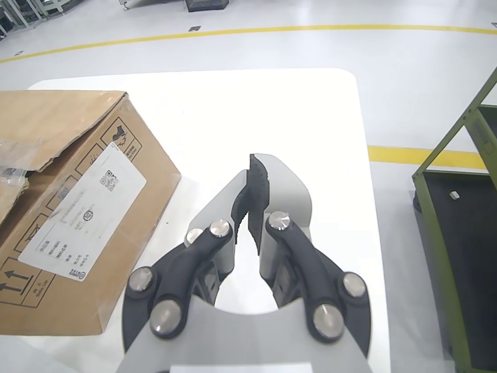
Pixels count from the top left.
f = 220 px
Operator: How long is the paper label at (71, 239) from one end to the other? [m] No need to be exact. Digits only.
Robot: 0.13
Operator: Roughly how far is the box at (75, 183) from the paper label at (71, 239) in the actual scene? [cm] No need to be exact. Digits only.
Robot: 5
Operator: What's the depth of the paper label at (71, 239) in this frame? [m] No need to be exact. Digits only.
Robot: 0.20
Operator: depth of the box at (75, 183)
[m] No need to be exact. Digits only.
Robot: 0.19
